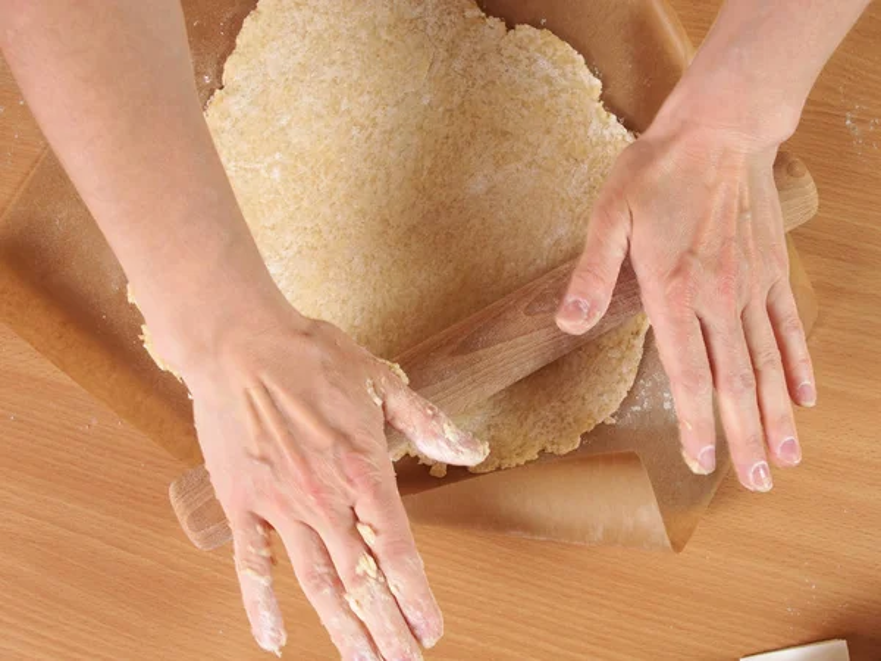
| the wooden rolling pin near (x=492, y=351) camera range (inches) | 26.2 |
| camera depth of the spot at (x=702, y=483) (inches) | 27.8 |
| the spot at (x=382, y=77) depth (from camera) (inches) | 28.5 |
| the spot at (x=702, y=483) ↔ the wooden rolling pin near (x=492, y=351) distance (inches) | 5.1 |
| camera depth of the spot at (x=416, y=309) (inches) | 28.1 |
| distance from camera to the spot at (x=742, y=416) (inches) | 25.1 |
